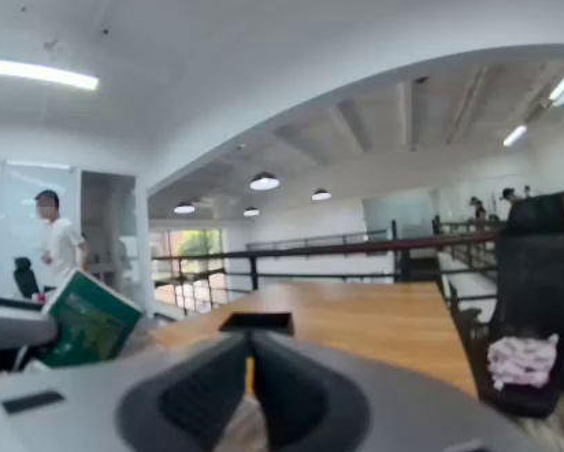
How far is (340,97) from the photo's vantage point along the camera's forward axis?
157.3 centimetres

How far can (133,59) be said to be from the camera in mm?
1977

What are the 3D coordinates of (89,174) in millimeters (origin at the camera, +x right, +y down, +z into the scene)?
(-2864, -821, 2265)

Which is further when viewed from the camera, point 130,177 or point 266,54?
point 130,177

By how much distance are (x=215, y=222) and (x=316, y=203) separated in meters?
3.76

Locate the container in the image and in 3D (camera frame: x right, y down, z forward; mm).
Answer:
(259, 322), at (-69, 321, 640)

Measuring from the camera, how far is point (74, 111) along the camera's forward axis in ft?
6.71

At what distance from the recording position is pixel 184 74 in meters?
2.60

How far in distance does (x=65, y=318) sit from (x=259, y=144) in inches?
226.89

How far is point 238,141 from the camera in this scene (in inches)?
83.02

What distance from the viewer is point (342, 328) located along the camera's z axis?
680 millimetres

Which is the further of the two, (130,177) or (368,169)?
(368,169)

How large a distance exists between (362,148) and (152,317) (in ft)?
23.29

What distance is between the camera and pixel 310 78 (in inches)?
61.24

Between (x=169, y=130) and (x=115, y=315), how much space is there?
11.280 ft

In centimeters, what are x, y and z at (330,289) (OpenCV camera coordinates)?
(29.1, 37.1, 118.3)

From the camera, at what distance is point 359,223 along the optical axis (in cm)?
702.9
